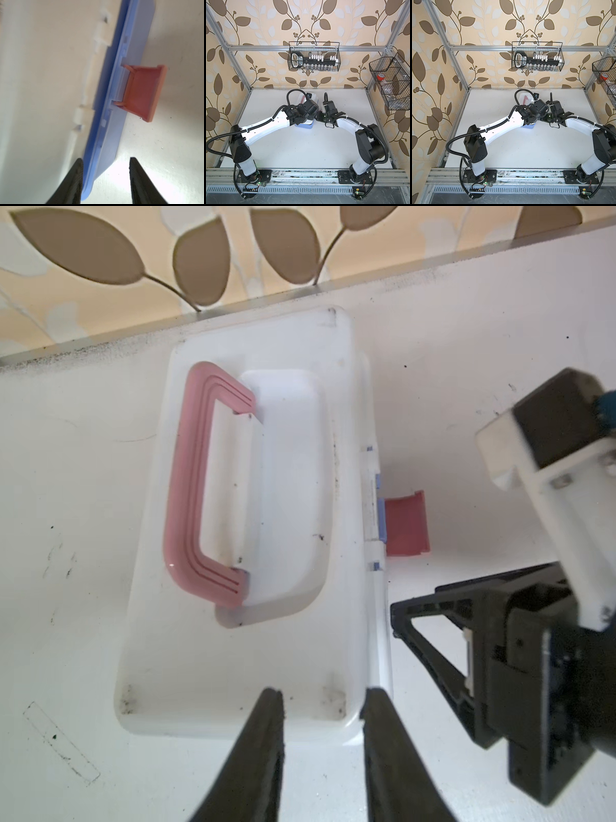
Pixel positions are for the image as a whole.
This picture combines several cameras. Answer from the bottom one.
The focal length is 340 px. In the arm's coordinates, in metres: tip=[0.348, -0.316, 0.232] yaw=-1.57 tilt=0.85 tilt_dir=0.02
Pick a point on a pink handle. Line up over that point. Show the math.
Pink handle: at (190, 484)
Going straight down, the gripper lands at: (325, 696)
Offset right in the image ≈ -0.062 m
Offset up in the image ≈ 0.085 m
Image right, in the arm's axes = (cos(yaw), sin(yaw)) = (cos(-1.57), sin(-1.57)) = (0.001, -1.000)
Image up, in the arm's axes = (-sin(yaw), cos(yaw)) = (1.000, 0.001)
Move = offset right * image right + offset up * image up = -0.062 * (0.001, -1.000) + 0.085 * (1.000, 0.001) = (0.085, 0.062) m
Goal = tip + move = (0.348, -0.316) + (0.085, 0.062) = (0.433, -0.254) m
Length of the move = sqrt(0.085^2 + 0.062^2) = 0.105 m
Lined up before moving (within 0.02 m)? 0.105 >= 0.02, so no
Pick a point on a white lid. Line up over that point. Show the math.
White lid: at (153, 632)
Going straight down, the gripper lands at: (325, 696)
Offset right in the image ≈ -0.084 m
Offset up in the image ≈ 0.025 m
Image right, in the arm's axes = (cos(yaw), sin(yaw)) = (cos(-1.57), sin(-1.57)) = (0.001, -1.000)
Image up, in the arm's axes = (-sin(yaw), cos(yaw)) = (1.000, 0.001)
Move = offset right * image right + offset up * image up = -0.084 * (0.001, -1.000) + 0.025 * (1.000, 0.001) = (0.025, 0.084) m
Goal = tip + move = (0.348, -0.316) + (0.025, 0.084) = (0.373, -0.232) m
Length of the move = sqrt(0.025^2 + 0.084^2) = 0.088 m
Lined up before moving (within 0.02 m)? 0.088 >= 0.02, so no
